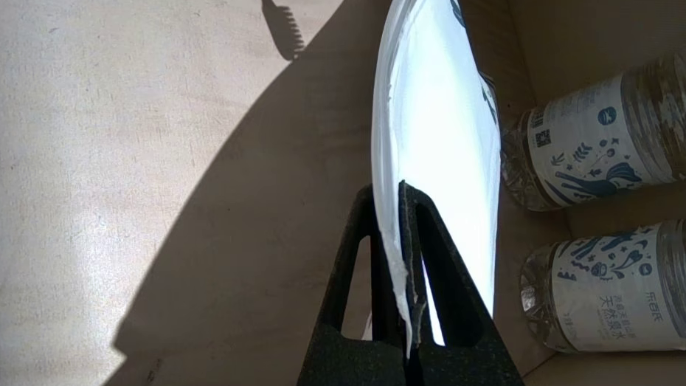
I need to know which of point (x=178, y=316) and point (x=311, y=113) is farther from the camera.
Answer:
point (x=311, y=113)
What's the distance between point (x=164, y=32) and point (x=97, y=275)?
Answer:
approx. 9.3 centimeters
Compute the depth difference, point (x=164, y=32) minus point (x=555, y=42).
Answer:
approx. -18.2 centimeters
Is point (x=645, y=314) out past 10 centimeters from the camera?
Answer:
yes
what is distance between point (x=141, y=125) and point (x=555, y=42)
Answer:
approx. 31.8 centimeters
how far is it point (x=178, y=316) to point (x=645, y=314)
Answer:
approx. 22.4 centimeters
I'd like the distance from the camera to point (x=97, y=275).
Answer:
approx. 14.8 centimeters
